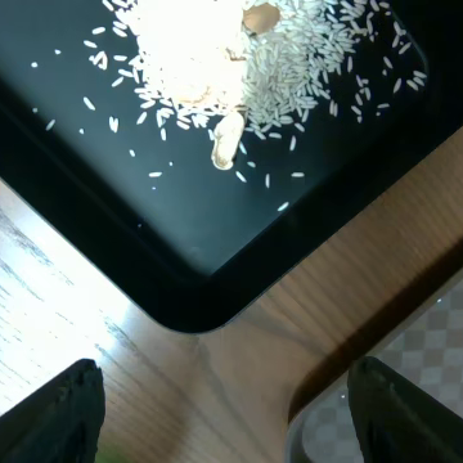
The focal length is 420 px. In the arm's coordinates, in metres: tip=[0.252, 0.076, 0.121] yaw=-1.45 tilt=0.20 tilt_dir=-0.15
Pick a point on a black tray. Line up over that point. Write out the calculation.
Black tray: at (192, 242)
Spot straight below the gripper: (208, 231)
Gap right in the picture: about -0.009 m
Gap up in the picture: about -0.006 m
Picture right, in the arm's axes = (cos(yaw), sin(yaw)) = (cos(-1.45), sin(-1.45)) = (0.121, -0.993)
Picture up, in the arm's axes = (-sin(yaw), cos(yaw)) = (0.993, 0.121)
Move = gap right * picture right + gap up * picture up = -0.009 * (0.121, -0.993) + (-0.006) * (0.993, 0.121) = (-0.007, 0.008) m
New position = tip + move = (0.252, 0.076) + (-0.007, 0.008) = (0.245, 0.084) m
Length of the move = sqrt((-0.007)^2 + 0.008^2) = 0.011 m
Lined up before the move (within 0.02 m)? 0.011 < 0.02, so yes
